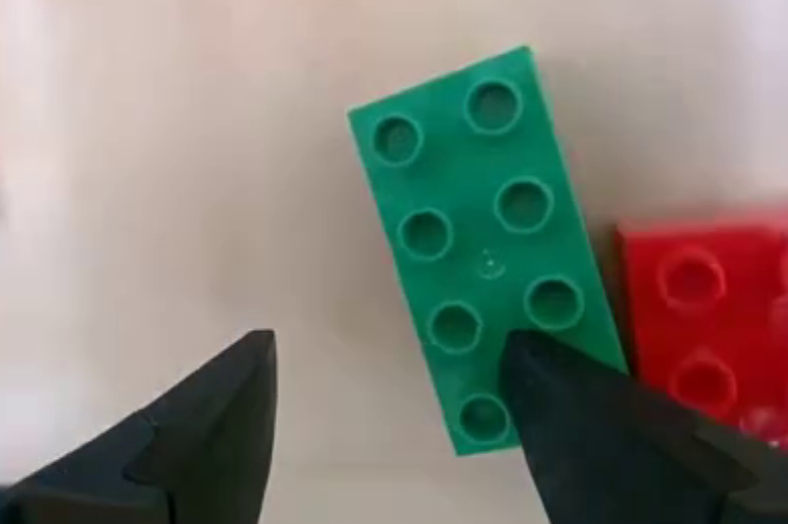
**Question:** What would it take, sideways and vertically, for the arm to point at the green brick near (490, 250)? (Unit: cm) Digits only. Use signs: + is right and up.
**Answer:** (1.3, 2.1)

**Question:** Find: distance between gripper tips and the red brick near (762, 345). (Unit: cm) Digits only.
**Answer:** 5.4

